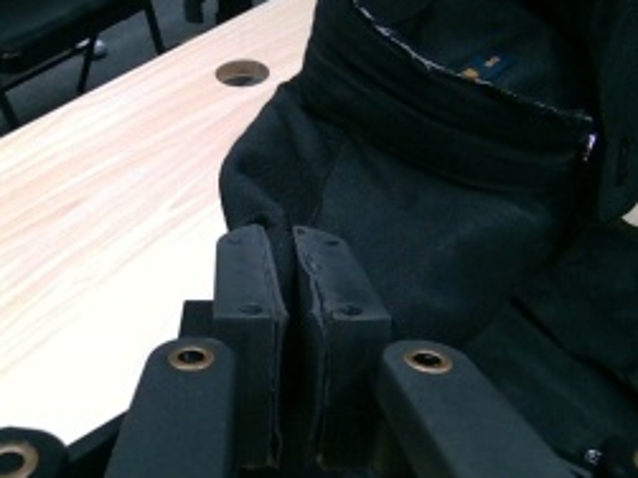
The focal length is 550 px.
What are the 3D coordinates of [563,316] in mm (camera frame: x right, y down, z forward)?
(134, 43, 331)

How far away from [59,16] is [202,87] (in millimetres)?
751

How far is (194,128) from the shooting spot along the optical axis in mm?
440

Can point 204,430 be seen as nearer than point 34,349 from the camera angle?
Yes

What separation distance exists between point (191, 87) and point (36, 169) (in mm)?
158

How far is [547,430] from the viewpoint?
0.28 meters

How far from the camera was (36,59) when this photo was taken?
1.01 meters

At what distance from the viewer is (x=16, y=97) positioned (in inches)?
61.31

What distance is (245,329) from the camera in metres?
0.08

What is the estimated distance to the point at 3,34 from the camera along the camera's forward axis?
0.96 meters

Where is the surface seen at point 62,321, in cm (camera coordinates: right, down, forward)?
(-14.8, 4.8, 29.9)

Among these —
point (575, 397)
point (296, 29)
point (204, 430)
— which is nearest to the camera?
point (204, 430)

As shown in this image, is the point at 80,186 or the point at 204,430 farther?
the point at 80,186

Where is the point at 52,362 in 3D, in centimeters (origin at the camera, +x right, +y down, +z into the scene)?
(-14.4, 6.7, 28.0)

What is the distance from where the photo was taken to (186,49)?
0.53m

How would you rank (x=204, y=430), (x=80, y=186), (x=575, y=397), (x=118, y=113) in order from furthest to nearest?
(x=118, y=113) → (x=80, y=186) → (x=575, y=397) → (x=204, y=430)

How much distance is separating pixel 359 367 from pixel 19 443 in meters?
0.05

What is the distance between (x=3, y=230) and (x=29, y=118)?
52.98 inches

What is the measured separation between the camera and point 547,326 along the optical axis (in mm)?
325

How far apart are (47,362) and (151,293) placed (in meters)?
0.07

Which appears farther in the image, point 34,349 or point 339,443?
point 34,349

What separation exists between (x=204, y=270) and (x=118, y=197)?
3.79 inches

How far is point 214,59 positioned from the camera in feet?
1.71
